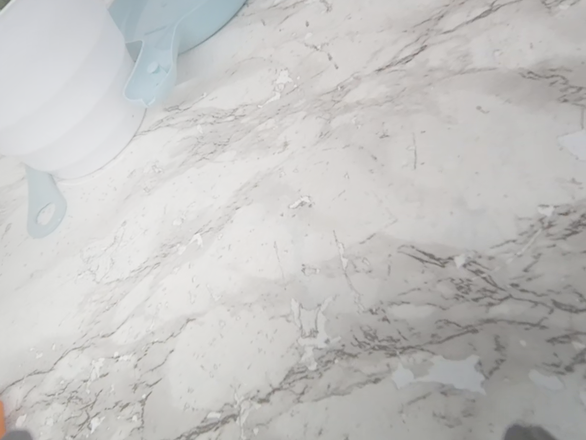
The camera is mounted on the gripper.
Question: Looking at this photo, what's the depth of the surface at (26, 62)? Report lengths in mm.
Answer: 243 mm

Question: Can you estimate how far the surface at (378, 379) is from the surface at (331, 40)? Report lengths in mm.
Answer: 196 mm

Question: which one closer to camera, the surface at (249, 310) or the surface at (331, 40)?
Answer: the surface at (249, 310)

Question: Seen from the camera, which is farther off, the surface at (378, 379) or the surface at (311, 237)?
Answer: the surface at (311, 237)

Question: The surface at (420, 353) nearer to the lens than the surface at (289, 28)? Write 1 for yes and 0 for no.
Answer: 1

